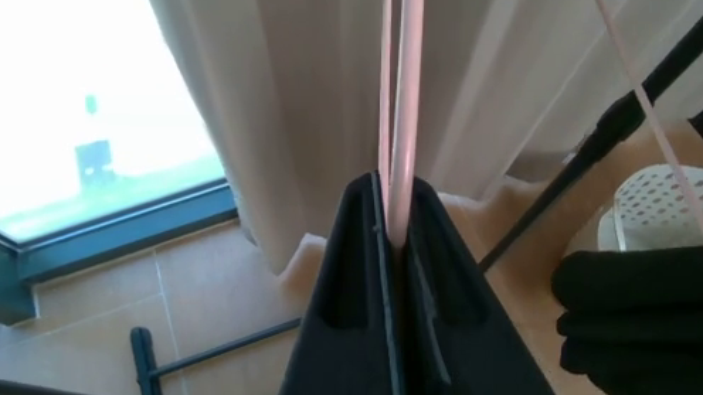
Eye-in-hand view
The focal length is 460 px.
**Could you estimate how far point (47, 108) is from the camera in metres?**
0.845m

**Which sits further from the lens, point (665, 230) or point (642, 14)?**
Point (665, 230)

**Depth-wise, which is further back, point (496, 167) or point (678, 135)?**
Point (678, 135)

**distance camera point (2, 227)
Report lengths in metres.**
1.101m

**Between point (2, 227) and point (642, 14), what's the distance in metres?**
1.435m

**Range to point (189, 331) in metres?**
1.106m

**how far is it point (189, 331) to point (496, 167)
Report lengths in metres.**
0.854m

